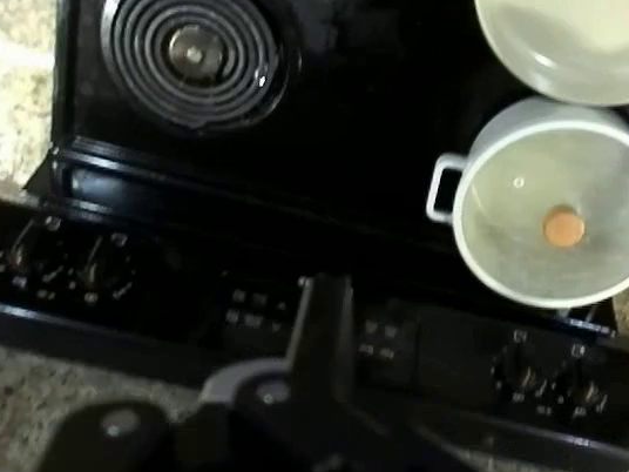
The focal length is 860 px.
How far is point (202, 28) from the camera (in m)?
0.881
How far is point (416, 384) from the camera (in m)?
0.903
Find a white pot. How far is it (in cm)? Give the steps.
Location: (566, 211)
Edges: (491, 118), (618, 292)
Size in the image = sqrt((618 - 491)^2 + (292 - 118)^2) = 215 px
Real size ≈ 23.8 cm
Distance from the camera = focal length * real size / size in the image = 860 * 23.8 / 215 = 95.2 cm
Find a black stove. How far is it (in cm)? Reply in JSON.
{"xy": [278, 71], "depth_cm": 90.9}
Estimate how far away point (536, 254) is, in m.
0.954
